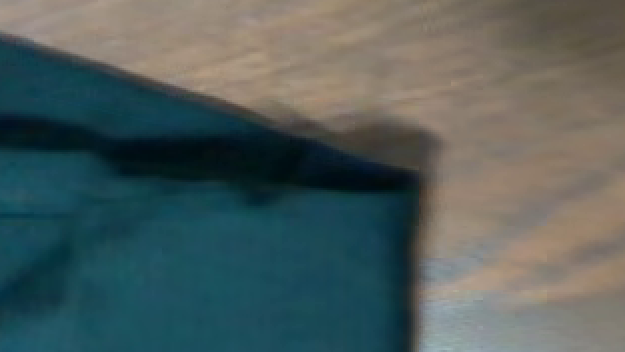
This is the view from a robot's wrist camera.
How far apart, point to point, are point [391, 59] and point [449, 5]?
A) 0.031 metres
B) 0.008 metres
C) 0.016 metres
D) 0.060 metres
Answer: A
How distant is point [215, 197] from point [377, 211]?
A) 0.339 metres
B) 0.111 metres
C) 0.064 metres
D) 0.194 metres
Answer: C
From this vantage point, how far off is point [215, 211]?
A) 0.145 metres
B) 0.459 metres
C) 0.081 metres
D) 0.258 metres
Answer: D
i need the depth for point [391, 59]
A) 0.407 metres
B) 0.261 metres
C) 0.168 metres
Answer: B
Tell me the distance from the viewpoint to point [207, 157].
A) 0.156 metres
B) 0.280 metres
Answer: B
